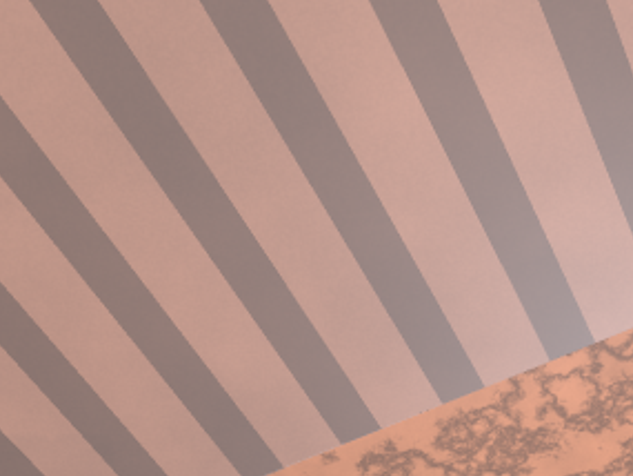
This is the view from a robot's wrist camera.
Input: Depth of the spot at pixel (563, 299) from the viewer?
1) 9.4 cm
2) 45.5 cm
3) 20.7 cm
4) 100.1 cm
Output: 3) 20.7 cm
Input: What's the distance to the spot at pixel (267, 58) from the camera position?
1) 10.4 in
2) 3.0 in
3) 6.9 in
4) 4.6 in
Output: 3) 6.9 in
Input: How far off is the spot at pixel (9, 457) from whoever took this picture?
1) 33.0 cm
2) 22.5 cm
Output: 2) 22.5 cm
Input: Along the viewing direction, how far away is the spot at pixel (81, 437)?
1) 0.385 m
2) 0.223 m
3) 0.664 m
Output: 2) 0.223 m
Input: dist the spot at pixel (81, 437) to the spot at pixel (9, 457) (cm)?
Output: 1.9 cm.
